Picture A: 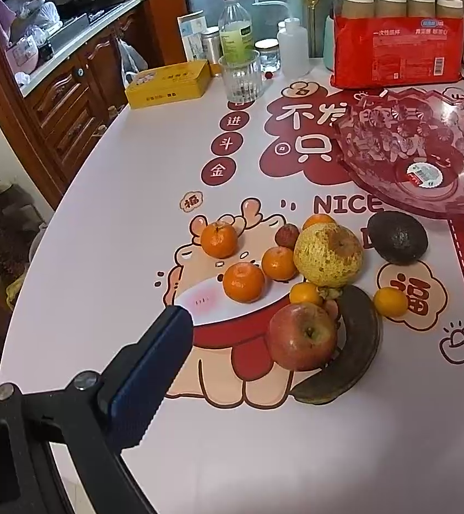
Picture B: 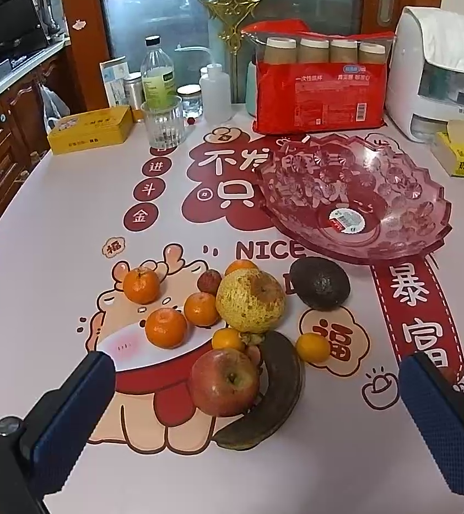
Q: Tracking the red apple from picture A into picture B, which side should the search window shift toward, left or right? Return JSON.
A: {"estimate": "left"}
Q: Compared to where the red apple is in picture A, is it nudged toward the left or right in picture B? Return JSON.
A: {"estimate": "left"}
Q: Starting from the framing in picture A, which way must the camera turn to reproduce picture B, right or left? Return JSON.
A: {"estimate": "right"}
